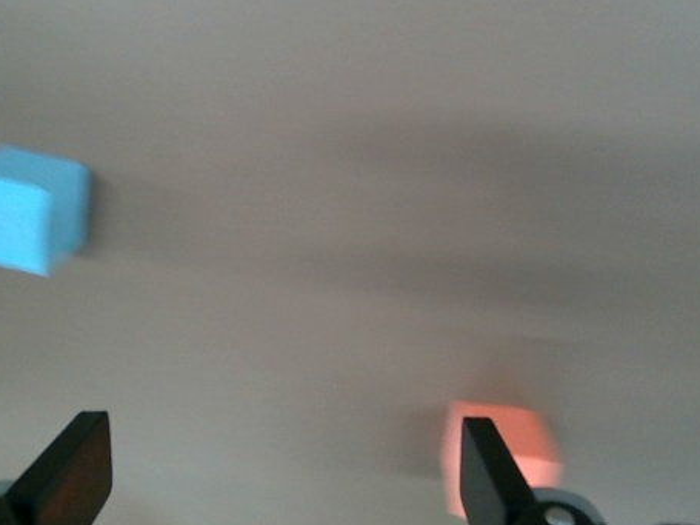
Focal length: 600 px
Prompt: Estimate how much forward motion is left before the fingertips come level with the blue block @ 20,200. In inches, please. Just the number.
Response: 8.6

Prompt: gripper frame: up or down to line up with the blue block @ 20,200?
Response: up

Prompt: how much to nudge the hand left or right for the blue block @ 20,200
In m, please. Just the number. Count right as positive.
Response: -0.182

